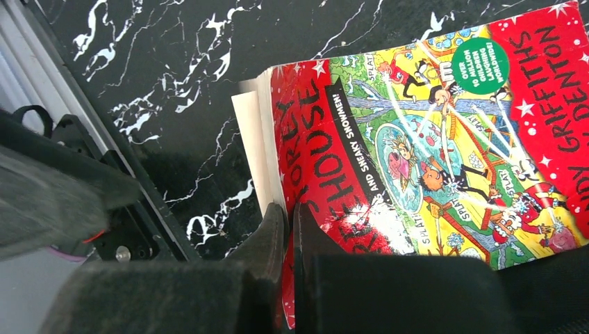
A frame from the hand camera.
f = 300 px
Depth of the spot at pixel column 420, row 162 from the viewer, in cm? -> Roughly 17.0 cm.
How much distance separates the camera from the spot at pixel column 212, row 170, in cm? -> Maybe 27.8 cm.
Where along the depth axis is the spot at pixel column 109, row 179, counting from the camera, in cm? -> The camera is 17.1 cm from the spot at pixel column 109, row 179.
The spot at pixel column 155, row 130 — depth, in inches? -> Roughly 11.9 in from the viewpoint.
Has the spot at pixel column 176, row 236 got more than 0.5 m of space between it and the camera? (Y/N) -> N
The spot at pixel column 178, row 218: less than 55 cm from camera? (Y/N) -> Y
